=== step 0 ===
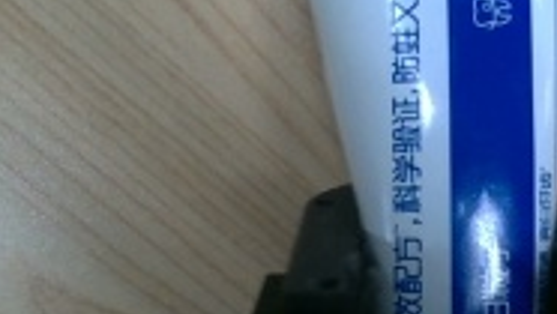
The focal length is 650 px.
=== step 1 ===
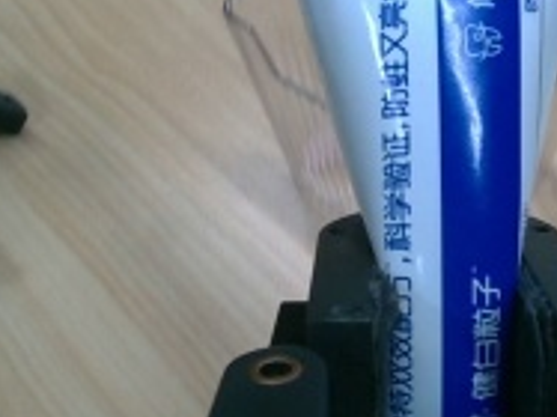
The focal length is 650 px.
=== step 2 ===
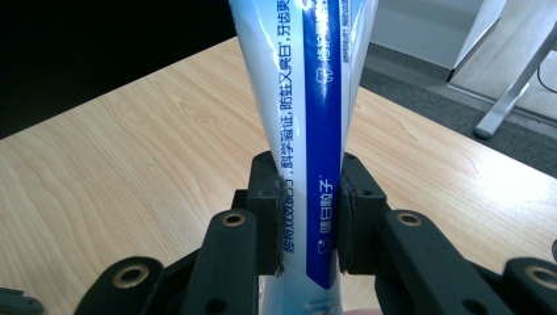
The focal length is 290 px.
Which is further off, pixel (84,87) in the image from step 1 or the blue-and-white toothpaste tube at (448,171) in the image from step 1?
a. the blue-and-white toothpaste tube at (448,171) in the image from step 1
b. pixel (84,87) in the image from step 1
b.
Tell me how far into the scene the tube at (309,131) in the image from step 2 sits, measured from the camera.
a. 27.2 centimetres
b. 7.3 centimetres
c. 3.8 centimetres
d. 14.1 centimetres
b.
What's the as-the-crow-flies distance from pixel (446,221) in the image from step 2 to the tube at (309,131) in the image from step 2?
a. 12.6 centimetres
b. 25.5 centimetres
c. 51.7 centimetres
b.
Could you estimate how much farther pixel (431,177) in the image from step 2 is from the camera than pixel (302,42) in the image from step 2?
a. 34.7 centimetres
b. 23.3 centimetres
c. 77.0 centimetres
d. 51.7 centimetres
b.
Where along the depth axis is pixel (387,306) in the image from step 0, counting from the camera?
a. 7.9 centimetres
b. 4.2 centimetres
a.
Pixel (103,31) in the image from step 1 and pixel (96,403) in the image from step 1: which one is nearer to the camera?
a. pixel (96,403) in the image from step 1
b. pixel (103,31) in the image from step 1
a.
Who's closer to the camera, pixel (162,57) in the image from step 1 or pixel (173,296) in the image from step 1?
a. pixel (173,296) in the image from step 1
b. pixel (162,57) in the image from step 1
a.
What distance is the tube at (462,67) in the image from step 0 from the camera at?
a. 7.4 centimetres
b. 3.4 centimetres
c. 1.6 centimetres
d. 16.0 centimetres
a.
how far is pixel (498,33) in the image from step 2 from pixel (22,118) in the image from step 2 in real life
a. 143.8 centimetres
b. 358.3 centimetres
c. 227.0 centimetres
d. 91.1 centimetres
c.
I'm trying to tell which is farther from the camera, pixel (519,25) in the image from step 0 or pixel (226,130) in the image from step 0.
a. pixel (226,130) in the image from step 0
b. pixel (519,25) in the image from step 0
a.
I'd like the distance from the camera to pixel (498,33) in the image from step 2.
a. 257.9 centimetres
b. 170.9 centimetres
b.
